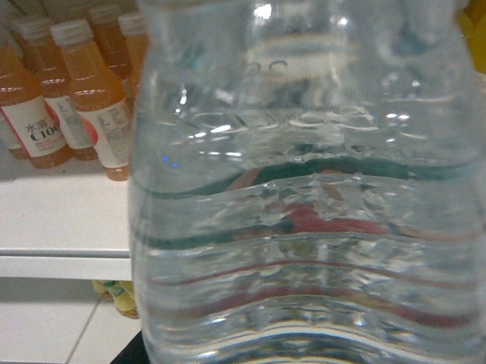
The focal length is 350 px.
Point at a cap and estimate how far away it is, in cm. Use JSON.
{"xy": [71, 32], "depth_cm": 37.1}
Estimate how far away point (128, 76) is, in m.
0.440
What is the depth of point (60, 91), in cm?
45.4
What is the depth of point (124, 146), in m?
0.435
